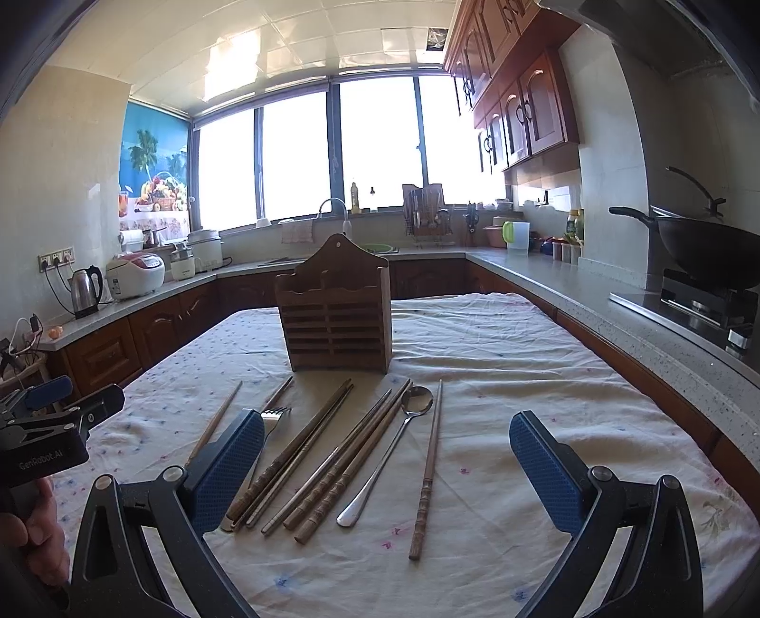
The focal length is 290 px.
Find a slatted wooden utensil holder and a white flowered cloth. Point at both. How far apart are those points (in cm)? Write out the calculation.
Slatted wooden utensil holder: at (333, 303), depth ~ 36.5 cm
White flowered cloth: at (502, 359), depth ~ 38.3 cm
Difference in the image plane ~ 24.0 cm
Depth difference = 38.3 - 36.5 = 1.8 cm
Distance = sqrt(difference in the image plane**2 + depth difference**2) = sqrt(24.0**2 + 1.8**2) = 24.1 cm
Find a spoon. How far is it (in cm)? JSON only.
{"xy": [418, 400], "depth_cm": 31.8}
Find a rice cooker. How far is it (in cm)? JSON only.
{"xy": [141, 282], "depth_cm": 99.8}
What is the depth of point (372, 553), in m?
0.145
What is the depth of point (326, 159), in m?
1.947
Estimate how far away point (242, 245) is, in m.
2.002
